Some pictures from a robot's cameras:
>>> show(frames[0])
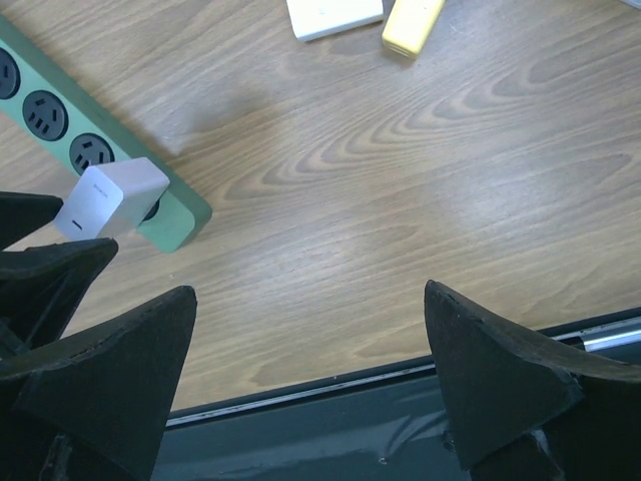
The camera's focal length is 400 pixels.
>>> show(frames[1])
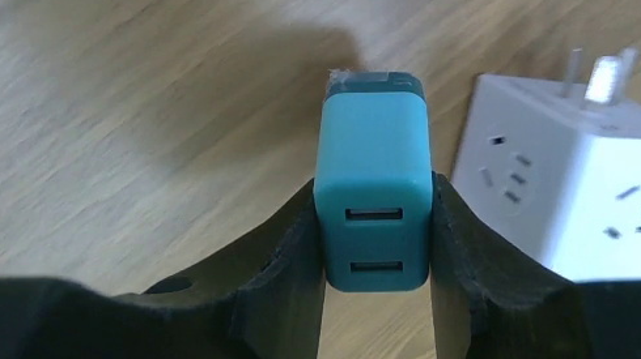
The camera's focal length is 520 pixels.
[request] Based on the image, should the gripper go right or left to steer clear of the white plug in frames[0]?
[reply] right
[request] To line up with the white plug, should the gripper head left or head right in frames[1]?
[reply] right
